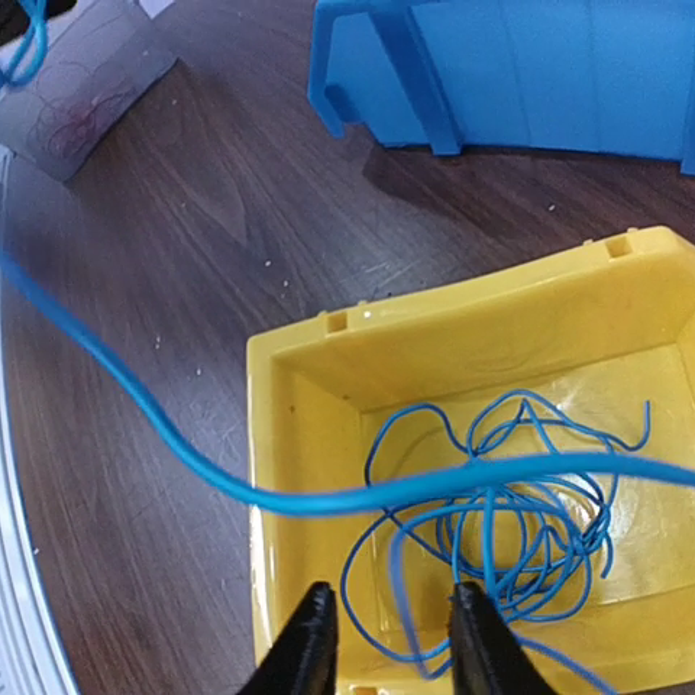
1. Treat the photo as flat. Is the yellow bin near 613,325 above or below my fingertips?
The yellow bin near 613,325 appears above the fingertips in the photo.
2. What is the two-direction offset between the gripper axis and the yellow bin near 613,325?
Just 7.8 centimeters to the right and 2.9 centimeters up.
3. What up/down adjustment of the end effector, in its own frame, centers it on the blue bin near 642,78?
That's 12.4 centimeters up, gripper frame.
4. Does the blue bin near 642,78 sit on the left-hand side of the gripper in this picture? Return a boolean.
false
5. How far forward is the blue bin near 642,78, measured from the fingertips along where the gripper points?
14.1 centimeters forward.
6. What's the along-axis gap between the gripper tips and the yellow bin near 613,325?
Looks like 8.8 centimeters.
